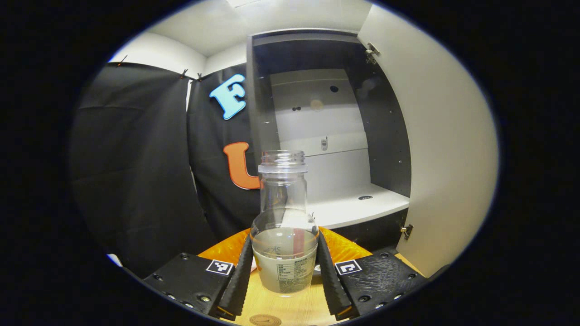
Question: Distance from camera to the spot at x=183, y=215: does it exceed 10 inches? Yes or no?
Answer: Yes.

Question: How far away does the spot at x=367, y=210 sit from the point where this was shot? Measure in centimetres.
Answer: 29.8 centimetres.

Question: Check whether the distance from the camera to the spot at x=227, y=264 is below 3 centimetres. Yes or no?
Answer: No.

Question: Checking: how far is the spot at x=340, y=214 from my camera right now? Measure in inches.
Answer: 12.2 inches.

